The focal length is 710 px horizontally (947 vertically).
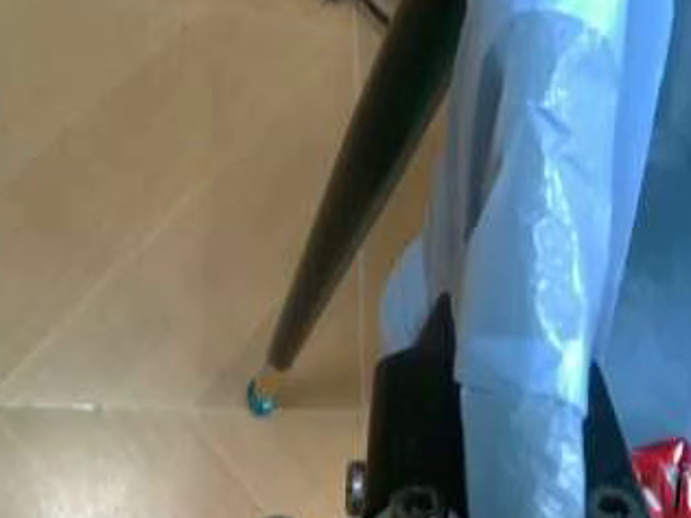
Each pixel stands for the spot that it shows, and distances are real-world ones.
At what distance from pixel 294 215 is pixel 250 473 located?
246 millimetres

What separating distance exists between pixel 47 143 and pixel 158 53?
0.513ft

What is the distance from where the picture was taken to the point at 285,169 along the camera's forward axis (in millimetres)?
918

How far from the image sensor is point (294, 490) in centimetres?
80.8

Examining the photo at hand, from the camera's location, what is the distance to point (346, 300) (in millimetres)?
887

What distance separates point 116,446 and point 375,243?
0.357 metres

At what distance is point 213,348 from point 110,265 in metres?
0.134

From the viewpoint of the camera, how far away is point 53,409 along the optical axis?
77.9cm

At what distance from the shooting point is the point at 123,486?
77.2 cm

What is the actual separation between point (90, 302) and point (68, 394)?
81mm

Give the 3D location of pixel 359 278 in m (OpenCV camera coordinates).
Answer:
(0.023, 0.019, 0.898)

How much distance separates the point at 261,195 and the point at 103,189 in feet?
0.590

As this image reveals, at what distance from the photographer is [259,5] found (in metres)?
0.975

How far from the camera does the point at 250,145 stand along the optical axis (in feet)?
3.007

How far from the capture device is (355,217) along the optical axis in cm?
53.7

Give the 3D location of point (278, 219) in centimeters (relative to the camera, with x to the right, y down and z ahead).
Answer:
(-7.7, -3.5, 89.7)

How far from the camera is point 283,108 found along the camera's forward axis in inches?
37.05

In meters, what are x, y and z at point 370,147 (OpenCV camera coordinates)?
(0.019, -0.056, 0.482)
